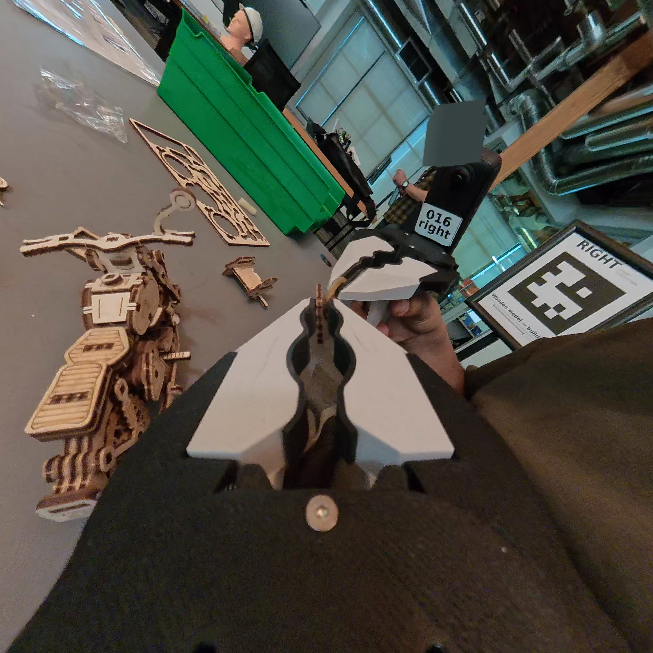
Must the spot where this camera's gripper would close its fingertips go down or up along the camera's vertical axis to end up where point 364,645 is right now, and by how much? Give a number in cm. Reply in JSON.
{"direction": "down", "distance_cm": 5.8}

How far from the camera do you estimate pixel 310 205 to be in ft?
1.357

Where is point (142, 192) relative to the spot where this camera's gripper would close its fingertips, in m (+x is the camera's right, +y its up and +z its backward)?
(-0.156, 0.099, -0.080)

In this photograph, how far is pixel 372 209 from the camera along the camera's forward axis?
1.571 metres

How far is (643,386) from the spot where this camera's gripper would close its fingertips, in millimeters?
235

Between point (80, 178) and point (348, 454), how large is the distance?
9.89 inches

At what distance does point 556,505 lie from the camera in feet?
0.511

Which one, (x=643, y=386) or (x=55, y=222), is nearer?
(x=55, y=222)

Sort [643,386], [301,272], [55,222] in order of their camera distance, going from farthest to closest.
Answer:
[301,272] > [643,386] > [55,222]

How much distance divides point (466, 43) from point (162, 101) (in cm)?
494.7

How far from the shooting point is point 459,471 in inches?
2.39

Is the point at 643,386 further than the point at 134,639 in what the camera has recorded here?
Yes

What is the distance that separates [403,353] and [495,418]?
0.206 m

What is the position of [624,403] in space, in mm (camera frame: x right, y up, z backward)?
(209, -54, -191)

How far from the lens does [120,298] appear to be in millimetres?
110

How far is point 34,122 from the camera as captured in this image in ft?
0.618

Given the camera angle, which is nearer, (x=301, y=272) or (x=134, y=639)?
(x=134, y=639)

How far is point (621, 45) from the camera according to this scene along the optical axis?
2088 millimetres

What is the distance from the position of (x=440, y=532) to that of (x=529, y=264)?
0.843m

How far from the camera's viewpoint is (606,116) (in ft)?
6.714

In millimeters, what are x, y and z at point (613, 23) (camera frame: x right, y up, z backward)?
(2084, 2200, -1988)

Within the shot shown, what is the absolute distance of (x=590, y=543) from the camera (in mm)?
133

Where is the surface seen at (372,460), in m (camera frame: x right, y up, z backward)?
(0.012, -0.034, -0.070)

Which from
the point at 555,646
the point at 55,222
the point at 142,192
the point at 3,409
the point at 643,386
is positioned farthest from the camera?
the point at 142,192

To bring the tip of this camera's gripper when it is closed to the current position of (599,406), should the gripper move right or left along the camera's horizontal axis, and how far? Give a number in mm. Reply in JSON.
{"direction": "right", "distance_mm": 199}

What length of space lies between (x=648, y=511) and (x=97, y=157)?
41.4 cm

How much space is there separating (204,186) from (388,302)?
10.47 inches
